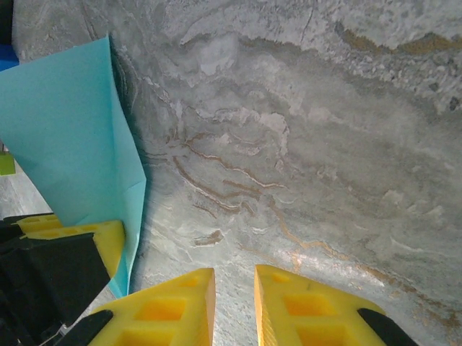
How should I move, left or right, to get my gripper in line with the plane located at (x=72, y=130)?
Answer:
Left.
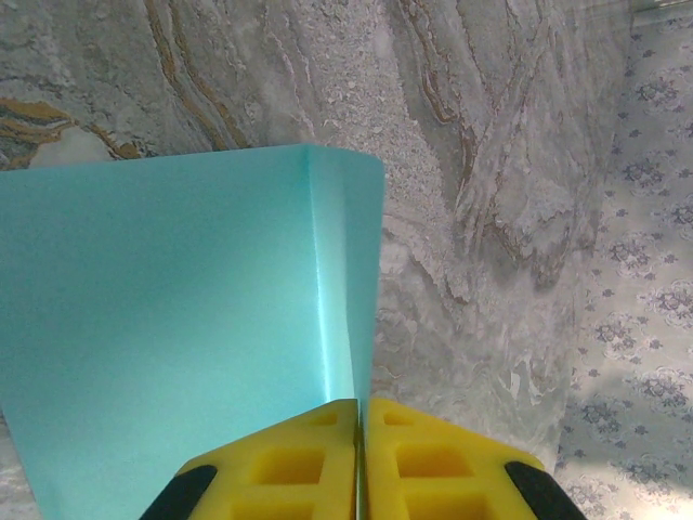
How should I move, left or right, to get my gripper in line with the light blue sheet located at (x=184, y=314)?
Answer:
Left.
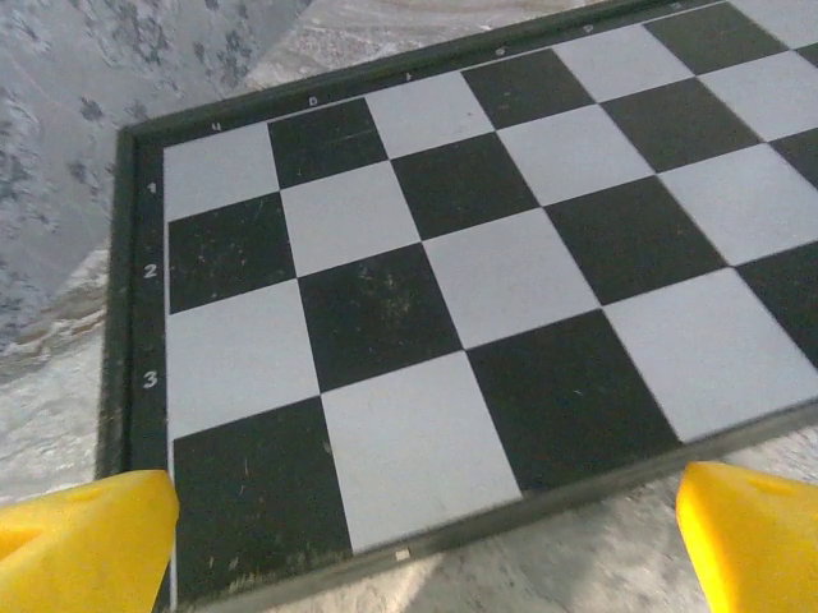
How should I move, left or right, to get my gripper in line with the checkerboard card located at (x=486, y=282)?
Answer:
Right.
